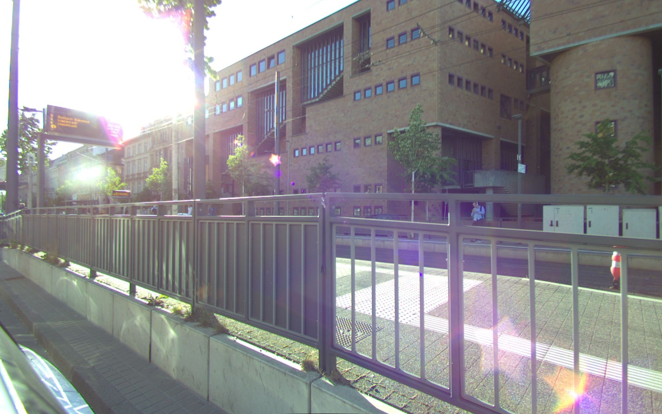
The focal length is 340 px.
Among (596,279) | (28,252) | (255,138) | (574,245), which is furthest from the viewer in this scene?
(255,138)

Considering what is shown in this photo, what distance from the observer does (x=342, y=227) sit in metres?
18.0

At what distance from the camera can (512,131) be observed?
34365 millimetres

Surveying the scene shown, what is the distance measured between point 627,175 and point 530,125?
73.1ft

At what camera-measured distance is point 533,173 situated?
37353mm

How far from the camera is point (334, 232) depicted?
1831 centimetres

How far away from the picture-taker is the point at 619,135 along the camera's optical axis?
2265cm

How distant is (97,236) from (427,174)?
22.7 metres

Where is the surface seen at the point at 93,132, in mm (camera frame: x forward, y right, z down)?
(8771, -5922, -1816)

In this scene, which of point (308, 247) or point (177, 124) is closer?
point (177, 124)

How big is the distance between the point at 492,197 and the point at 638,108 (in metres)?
10.9

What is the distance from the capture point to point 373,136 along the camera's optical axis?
31.5m

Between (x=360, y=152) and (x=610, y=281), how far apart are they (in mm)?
26348

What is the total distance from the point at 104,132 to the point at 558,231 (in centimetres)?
1417

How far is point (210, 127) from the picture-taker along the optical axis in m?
3.29

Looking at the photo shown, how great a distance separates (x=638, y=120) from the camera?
22.5 meters

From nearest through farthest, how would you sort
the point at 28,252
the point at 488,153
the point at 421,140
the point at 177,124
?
the point at 177,124
the point at 28,252
the point at 421,140
the point at 488,153

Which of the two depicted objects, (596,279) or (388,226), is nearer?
(596,279)

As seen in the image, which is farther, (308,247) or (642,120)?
(642,120)

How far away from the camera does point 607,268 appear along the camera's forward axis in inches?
329

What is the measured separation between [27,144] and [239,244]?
9590mm

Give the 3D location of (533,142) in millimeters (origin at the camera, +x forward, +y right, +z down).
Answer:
(37482, 22622, -6679)

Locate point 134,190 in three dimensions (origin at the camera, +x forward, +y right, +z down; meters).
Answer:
(69.20, -38.39, -2.91)
